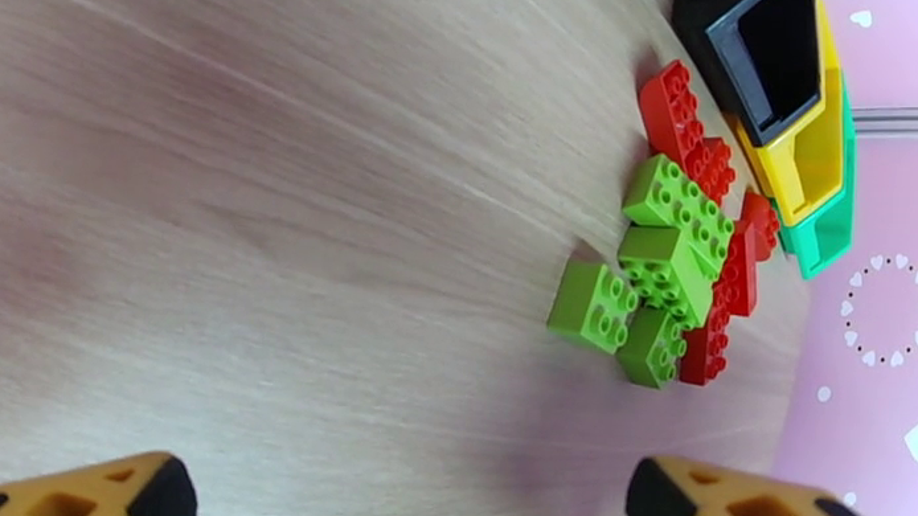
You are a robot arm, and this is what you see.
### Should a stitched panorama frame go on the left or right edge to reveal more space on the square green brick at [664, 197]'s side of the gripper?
right

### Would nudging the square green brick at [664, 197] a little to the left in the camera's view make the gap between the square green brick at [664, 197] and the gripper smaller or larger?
smaller

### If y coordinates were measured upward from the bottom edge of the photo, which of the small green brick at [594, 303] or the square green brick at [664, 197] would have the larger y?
the square green brick

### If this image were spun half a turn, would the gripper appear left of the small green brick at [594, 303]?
no

